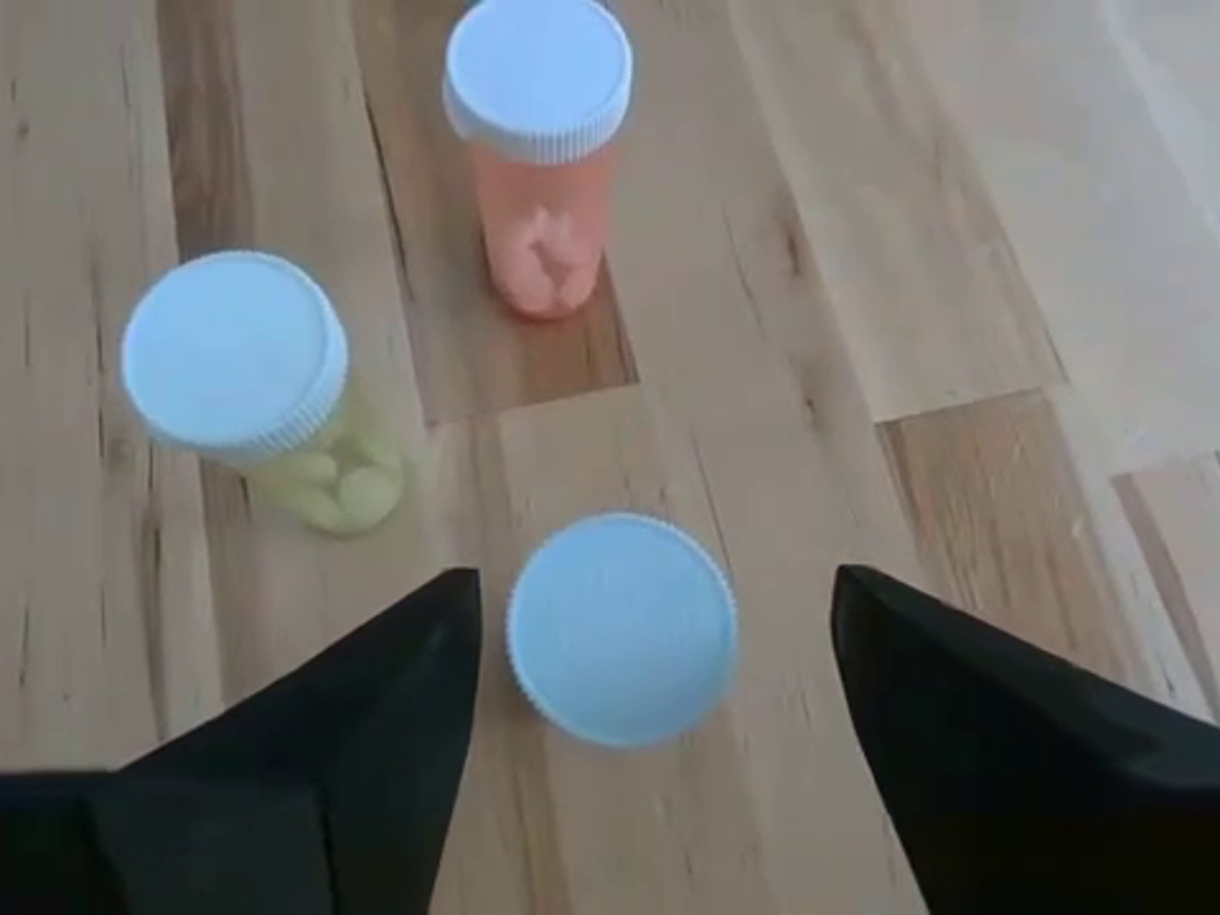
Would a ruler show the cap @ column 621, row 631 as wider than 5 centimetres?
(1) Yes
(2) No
(2)
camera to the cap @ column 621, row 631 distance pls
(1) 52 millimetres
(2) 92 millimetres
(2)
